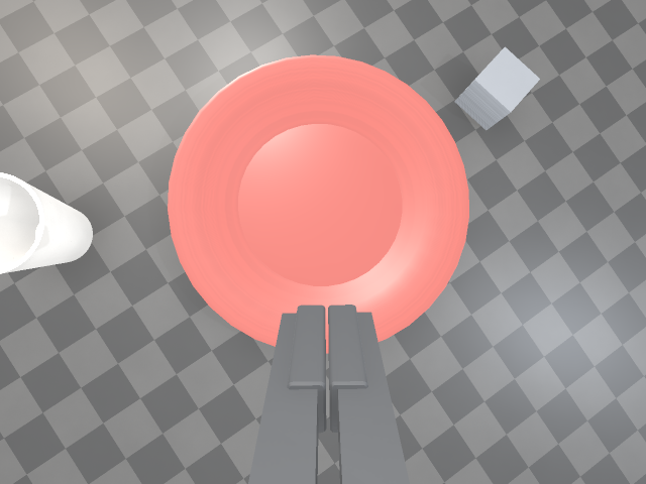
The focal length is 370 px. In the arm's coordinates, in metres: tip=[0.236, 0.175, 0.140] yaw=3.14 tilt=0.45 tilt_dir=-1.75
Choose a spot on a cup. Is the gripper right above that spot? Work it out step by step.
Cup: pixel (21, 227)
Spot straight below the gripper: (305, 289)
Error right in the picture ~ -0.228 m
Error up in the picture ~ 0.055 m
Picture right, in the arm's axes = (cos(yaw), sin(yaw)) = (cos(3.14), sin(3.14)) = (-1.000, 0.002)
Picture up, in the arm's axes = (-sin(yaw), cos(yaw)) = (-0.002, -1.000)
Move = error right * picture right + error up * picture up = -0.228 * (-1.000, 0.002) + 0.055 * (-0.002, -1.000) = (0.228, -0.055) m
Target = tip + move = (0.236, 0.175) + (0.228, -0.055) = (0.464, 0.120) m
Length of the move = sqrt(0.228**2 + (-0.055)**2) = 0.235 m
Lined up (within 0.02 m)? 0.235 >= 0.02, so no
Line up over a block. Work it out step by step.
Block: pixel (497, 89)
Spot straight below the gripper: (305, 289)
Error right in the picture ~ 0.164 m
Error up in the picture ~ 0.167 m
Picture right, in the arm's axes = (cos(yaw), sin(yaw)) = (cos(3.14), sin(3.14)) = (-1.000, 0.002)
Picture up, in the arm's axes = (-sin(yaw), cos(yaw)) = (-0.002, -1.000)
Move = error right * picture right + error up * picture up = 0.164 * (-1.000, 0.002) + 0.167 * (-0.002, -1.000) = (-0.164, -0.167) m
Target = tip + move = (0.236, 0.175) + (-0.164, -0.167) = (0.072, 0.008) m
Length of the move = sqrt((-0.164)**2 + (-0.167)**2) = 0.234 m
Lined up before moving (within 0.02 m)? 0.234 >= 0.02, so no
